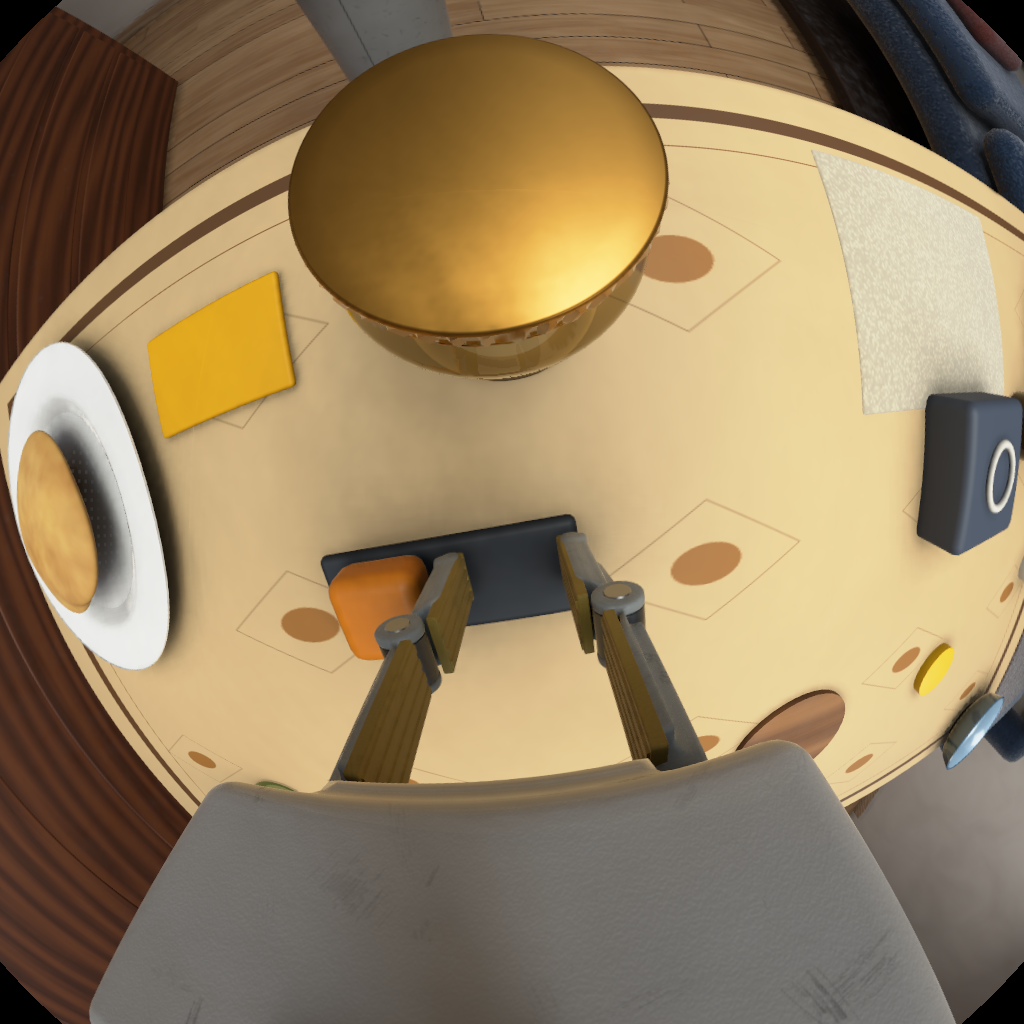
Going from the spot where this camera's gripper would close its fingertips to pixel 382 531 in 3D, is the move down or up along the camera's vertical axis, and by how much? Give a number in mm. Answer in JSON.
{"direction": "up", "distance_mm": 21}

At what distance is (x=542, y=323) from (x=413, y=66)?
64 mm

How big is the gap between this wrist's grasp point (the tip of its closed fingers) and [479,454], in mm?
59

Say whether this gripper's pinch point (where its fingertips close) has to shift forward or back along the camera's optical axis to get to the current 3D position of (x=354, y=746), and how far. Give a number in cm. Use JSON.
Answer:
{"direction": "back", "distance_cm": 9.2}

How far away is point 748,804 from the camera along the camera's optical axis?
1.32 inches

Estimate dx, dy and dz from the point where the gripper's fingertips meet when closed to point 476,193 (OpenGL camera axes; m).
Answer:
(-0.007, 0.084, 0.115)

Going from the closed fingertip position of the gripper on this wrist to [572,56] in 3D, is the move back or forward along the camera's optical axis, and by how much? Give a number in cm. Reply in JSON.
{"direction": "back", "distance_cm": 12.7}

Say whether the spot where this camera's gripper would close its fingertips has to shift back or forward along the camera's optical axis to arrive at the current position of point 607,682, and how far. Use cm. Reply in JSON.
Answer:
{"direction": "forward", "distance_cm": 4.7}

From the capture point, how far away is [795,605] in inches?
7.95

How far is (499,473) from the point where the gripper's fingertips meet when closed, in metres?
0.050

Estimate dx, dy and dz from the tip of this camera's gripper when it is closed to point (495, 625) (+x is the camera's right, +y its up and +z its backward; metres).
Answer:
(-0.009, -0.027, -0.036)

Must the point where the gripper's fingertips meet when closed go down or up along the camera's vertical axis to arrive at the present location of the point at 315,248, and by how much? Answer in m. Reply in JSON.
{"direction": "up", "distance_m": 0.078}

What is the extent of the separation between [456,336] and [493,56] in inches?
2.44

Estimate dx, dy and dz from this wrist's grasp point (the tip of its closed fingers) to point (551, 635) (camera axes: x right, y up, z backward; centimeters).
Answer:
(2.0, -3.3, -3.7)

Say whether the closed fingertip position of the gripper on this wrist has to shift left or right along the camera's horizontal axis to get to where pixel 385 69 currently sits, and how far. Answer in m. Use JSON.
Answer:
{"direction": "left", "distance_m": 0.026}

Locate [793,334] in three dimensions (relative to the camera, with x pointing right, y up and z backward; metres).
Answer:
(0.139, 0.088, -0.157)

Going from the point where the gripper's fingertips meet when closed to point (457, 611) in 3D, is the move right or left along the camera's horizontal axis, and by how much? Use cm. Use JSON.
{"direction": "left", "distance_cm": 2.2}

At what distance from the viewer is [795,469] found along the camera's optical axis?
0.582 feet

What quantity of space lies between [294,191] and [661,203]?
0.067m

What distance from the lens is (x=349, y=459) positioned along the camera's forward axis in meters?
0.180
